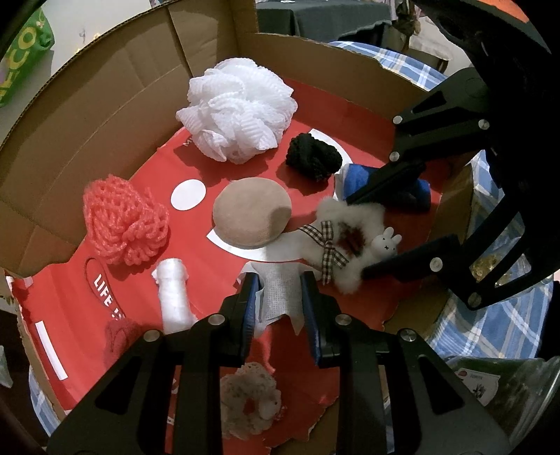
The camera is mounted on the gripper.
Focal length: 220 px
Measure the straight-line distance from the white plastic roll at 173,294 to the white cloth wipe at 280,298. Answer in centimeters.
5.9
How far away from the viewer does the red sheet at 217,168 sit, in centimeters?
17.8
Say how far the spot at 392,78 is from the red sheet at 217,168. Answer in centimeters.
16.5
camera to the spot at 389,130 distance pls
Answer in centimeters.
16.0
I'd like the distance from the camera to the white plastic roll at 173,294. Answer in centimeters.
10.6
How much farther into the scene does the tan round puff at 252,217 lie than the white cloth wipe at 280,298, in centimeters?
3.7
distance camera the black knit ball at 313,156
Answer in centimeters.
14.3
